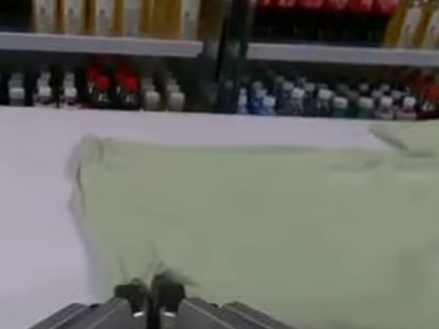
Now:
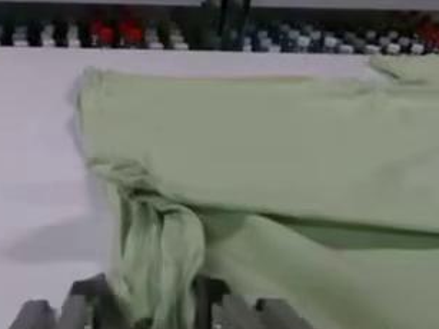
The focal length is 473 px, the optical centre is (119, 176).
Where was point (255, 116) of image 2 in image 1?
[261, 188]
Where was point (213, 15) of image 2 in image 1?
[209, 65]
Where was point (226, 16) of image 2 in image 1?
[222, 67]
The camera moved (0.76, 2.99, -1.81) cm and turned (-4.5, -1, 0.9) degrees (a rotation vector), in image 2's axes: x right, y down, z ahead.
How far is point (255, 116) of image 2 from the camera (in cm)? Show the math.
In image 1: (261, 188)
Lens distortion: small
Corrected for the turn = (261, 188) rotated by (4.5, 1, -0.9) degrees = (270, 148)
Parallax in y = 148 − 116 = 32 px
Pixels from centre = 148 − 176 = -28 px
Depth = (focal length × move down − pixels from centre × move ahead) ÷ parallax = (473 × 2.99 − (-28) × (-1.81)) ÷ 32 = (1414.27 − 50.68) ÷ 32 = 1363.59 ÷ 32 = 42.6 cm
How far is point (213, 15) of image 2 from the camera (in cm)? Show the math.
In image 1: (209, 65)
Lens distortion: small
Corrected for the turn = (209, 65) rotated by (4.5, 1, -0.9) degrees = (218, 23)
Parallax in y = 23 − 15 = 8 px, too small to triangulate
Estimated depth ≈ 117.5 cm
